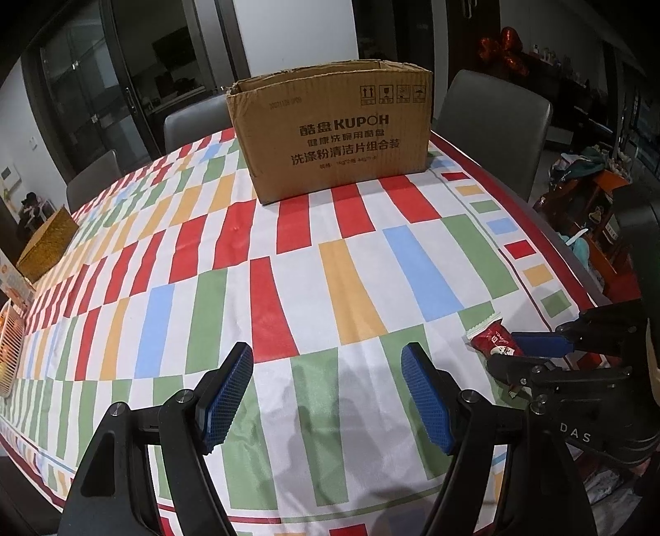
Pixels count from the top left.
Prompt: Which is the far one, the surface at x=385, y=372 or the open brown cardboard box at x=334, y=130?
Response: the open brown cardboard box at x=334, y=130

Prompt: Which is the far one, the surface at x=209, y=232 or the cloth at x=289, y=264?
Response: the surface at x=209, y=232

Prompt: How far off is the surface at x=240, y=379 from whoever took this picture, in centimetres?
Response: 10.1 centimetres

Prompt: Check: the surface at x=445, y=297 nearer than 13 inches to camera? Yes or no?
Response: yes

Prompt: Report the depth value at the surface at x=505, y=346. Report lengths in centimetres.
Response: 14.3 centimetres

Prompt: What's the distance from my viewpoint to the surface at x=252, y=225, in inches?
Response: 11.4 inches

